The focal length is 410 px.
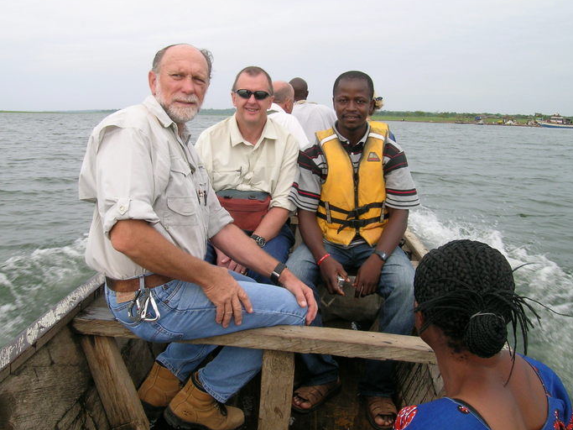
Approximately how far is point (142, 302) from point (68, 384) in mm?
647

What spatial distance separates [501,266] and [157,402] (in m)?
2.04

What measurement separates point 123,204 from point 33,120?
283 ft

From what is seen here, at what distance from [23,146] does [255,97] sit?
2533cm

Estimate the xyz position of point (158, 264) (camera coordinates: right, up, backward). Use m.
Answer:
(-0.54, -0.21, -1.69)

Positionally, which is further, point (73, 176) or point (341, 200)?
point (73, 176)

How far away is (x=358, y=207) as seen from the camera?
120 inches

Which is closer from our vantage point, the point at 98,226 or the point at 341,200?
the point at 98,226

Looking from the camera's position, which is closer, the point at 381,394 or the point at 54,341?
the point at 54,341

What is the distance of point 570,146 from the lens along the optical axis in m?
34.8

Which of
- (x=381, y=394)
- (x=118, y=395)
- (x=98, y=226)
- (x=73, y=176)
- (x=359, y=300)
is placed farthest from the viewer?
(x=73, y=176)

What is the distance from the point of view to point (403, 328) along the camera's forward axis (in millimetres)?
2625

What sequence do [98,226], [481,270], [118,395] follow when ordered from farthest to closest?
[118,395], [98,226], [481,270]

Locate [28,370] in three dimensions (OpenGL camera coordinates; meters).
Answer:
(-1.15, -0.69, -1.78)

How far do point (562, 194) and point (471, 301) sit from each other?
1578 cm

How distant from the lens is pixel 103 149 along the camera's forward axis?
1.72 meters

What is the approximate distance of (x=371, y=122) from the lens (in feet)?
10.4

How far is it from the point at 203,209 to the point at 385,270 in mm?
1345

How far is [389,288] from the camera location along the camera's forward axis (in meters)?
2.76

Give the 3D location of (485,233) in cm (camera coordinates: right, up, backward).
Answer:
(439, -41, -922)

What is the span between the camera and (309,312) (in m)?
2.23

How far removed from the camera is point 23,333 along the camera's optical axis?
1.78 meters

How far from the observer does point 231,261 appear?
3.07 metres
